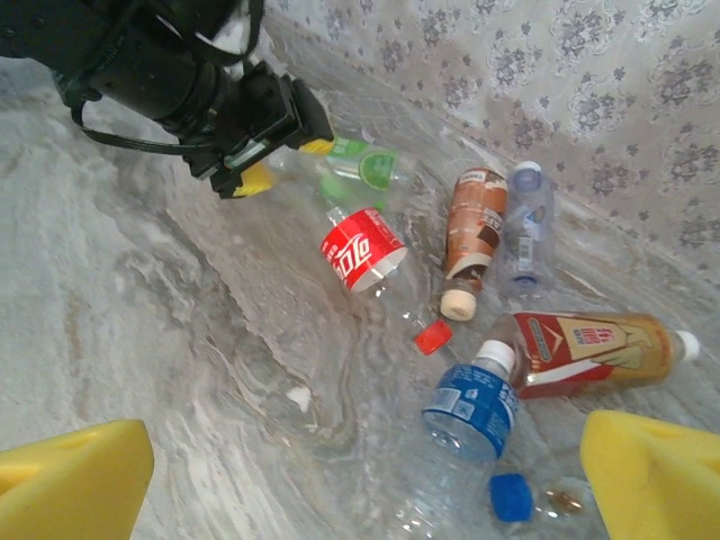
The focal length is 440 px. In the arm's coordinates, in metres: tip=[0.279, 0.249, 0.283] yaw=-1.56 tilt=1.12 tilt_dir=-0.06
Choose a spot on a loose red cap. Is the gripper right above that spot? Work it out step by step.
Loose red cap: at (432, 334)
Where the gripper would land: below the image
Error right in the image ≈ 0.084 m
Error up in the image ≈ 0.148 m
Image right, in the arm's axes = (cos(yaw), sin(yaw)) = (cos(-1.56), sin(-1.56)) = (0.011, -1.000)
Image up, in the arm's axes = (-sin(yaw), cos(yaw)) = (1.000, 0.011)
Move = error right · image right + error up · image up = 0.084 · (0.011, -1.000) + 0.148 · (1.000, 0.011) = (0.149, -0.082) m
Target = tip + move = (0.279, 0.249) + (0.149, -0.082) = (0.428, 0.167) m
Distance to move = √(0.149² + (-0.082)²) = 0.170 m
Lined up (within 0.02 m)? 0.170 ≥ 0.02, so no
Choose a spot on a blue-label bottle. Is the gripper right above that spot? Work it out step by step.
Blue-label bottle: at (473, 411)
Where the gripper would land: below the image
Error right in the image ≈ 0.104 m
Error up in the image ≈ 0.084 m
Image right, in the arm's axes = (cos(yaw), sin(yaw)) = (cos(-1.56), sin(-1.56)) = (0.011, -1.000)
Image up, in the arm's axes = (-sin(yaw), cos(yaw)) = (1.000, 0.011)
Move = error right · image right + error up · image up = 0.104 · (0.011, -1.000) + 0.084 · (1.000, 0.011) = (0.085, -0.103) m
Target = tip + move = (0.279, 0.249) + (0.085, -0.103) = (0.364, 0.146) m
Distance to move = √(0.085² + (-0.103)²) = 0.134 m
Lined up (within 0.02 m)? 0.134 ≥ 0.02, so no
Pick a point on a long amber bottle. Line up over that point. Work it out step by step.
Long amber bottle: at (591, 349)
Where the gripper would land: below the image
Error right in the image ≈ 0.211 m
Error up in the image ≈ 0.137 m
Image right, in the arm's axes = (cos(yaw), sin(yaw)) = (cos(-1.56), sin(-1.56)) = (0.011, -1.000)
Image up, in the arm's axes = (-sin(yaw), cos(yaw)) = (1.000, 0.011)
Move = error right · image right + error up · image up = 0.211 · (0.011, -1.000) + 0.137 · (1.000, 0.011) = (0.139, -0.209) m
Target = tip + move = (0.279, 0.249) + (0.139, -0.209) = (0.418, 0.040) m
Distance to move = √(0.139² + (-0.209)²) = 0.251 m
Lined up before the move (within 0.02 m)? 0.251 ≥ 0.02, so no
